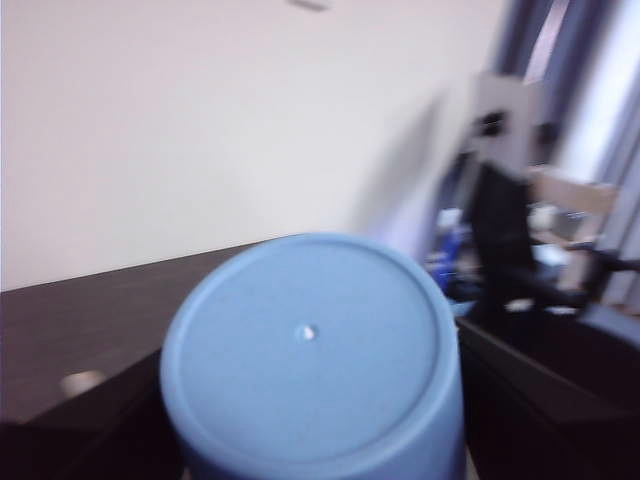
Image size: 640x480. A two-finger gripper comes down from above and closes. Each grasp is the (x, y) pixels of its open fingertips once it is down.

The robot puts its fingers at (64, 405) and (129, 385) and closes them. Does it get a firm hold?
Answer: No

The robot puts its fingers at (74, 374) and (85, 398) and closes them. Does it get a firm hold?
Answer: Yes

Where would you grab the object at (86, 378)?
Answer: [[47, 394], [112, 377]]

